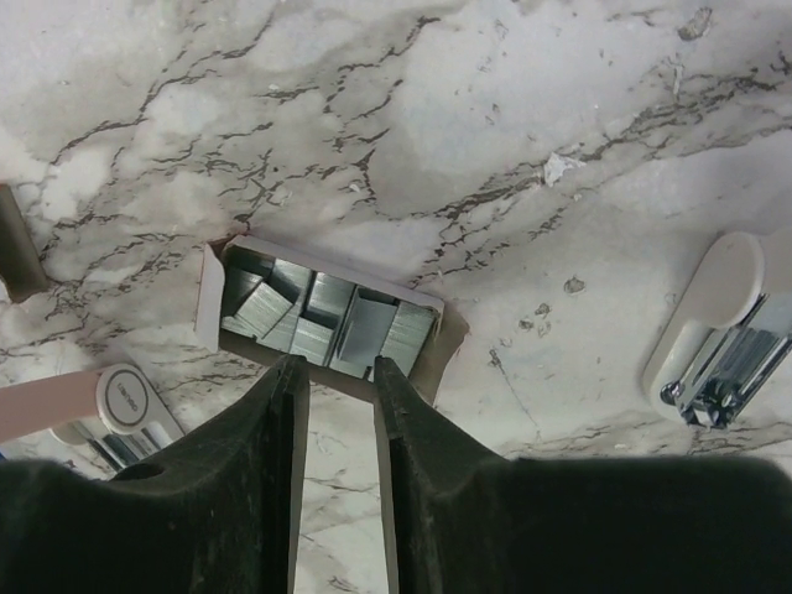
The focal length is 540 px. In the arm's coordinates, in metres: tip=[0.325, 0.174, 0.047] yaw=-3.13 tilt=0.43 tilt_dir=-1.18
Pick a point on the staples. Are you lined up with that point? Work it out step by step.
Staples: at (327, 317)
Going straight down, the gripper lands at: (354, 323)
Error right in the picture ≈ -0.009 m
Error up in the picture ≈ 0.001 m
Picture right, in the arm's axes = (cos(yaw), sin(yaw)) = (cos(-3.13), sin(-3.13)) = (-1.000, -0.012)
Picture up, in the arm's axes = (-sin(yaw), cos(yaw)) = (0.012, -1.000)
Move = error right × picture right + error up × picture up = -0.009 × (-1.000, -0.012) + 0.001 × (0.012, -1.000) = (0.009, -0.001) m
New position = tip + move = (0.325, 0.174) + (0.009, -0.001) = (0.334, 0.173) m
Distance to move = √(0.009² + (-0.001)²) = 0.009 m
Lined up (within 0.02 m)? 0.009 < 0.02, so yes
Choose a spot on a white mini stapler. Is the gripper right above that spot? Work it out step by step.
White mini stapler: at (753, 322)
Going straight down, the gripper lands at: (354, 323)
Error right in the picture ≈ 0.108 m
Error up in the picture ≈ 0.015 m
Picture right, in the arm's axes = (cos(yaw), sin(yaw)) = (cos(-3.13), sin(-3.13)) = (-1.000, -0.012)
Picture up, in the arm's axes = (-sin(yaw), cos(yaw)) = (0.012, -1.000)
Move = error right × picture right + error up × picture up = 0.108 × (-1.000, -0.012) + 0.015 × (0.012, -1.000) = (-0.108, -0.016) m
New position = tip + move = (0.325, 0.174) + (-0.108, -0.016) = (0.217, 0.158) m
Distance to move = √((-0.108)² + (-0.016)²) = 0.109 m
Lined up (within 0.02 m)? 0.109 ≥ 0.02, so no
